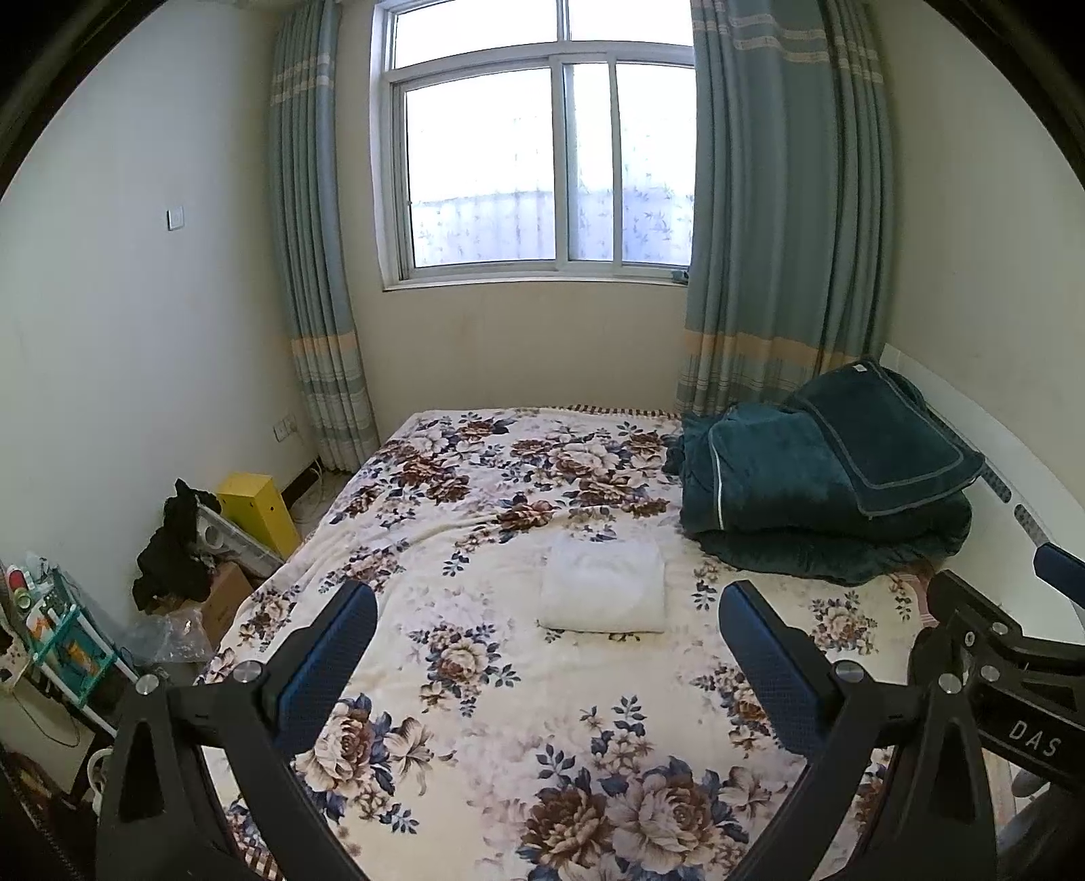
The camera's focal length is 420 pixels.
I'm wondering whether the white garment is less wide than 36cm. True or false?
true

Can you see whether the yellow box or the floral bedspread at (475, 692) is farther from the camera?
That's the yellow box.

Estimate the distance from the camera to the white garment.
About 87.3cm.

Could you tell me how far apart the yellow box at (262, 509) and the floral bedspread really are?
Just about 128.1cm.

